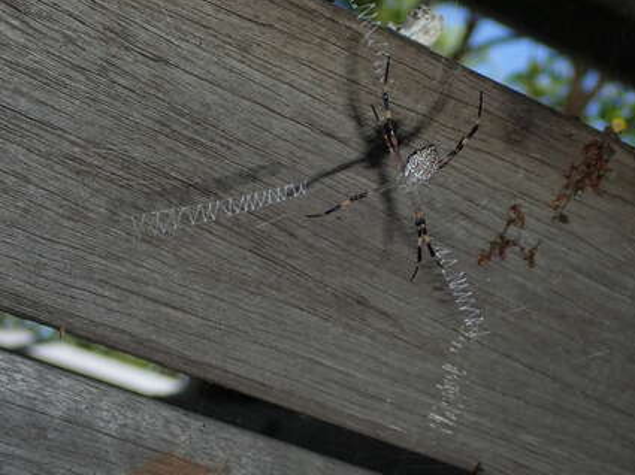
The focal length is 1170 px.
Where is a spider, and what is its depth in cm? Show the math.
Position in the image: (410, 168)
Opposite edges: (389, 57), (413, 278)
Span in pixels = sqrt((413 - 389)^2 + (278 - 57)^2) = 222 px
Actual span: about 5.8 cm
Distance from the camera = focal length * actual span / span in pixels = 1170 * 5.8 / 222 = 30.6 cm
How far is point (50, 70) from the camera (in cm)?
27.3
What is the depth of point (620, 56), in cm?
40.7
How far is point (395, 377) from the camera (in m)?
0.305
